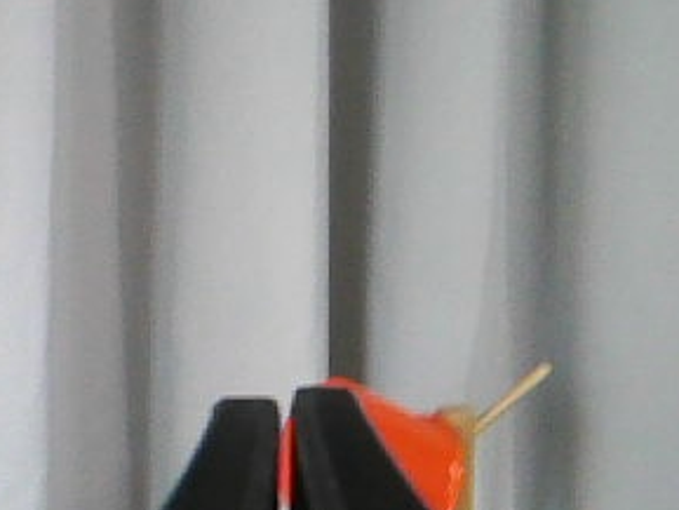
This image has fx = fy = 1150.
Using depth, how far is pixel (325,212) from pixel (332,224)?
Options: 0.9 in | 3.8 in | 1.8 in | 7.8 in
0.9 in
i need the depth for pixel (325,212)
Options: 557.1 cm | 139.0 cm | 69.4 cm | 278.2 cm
69.4 cm
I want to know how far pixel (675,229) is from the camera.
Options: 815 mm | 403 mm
815 mm
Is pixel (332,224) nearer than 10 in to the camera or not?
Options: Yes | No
No
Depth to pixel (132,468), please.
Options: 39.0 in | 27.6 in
27.6 in
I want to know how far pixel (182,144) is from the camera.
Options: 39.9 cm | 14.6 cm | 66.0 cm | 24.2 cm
66.0 cm
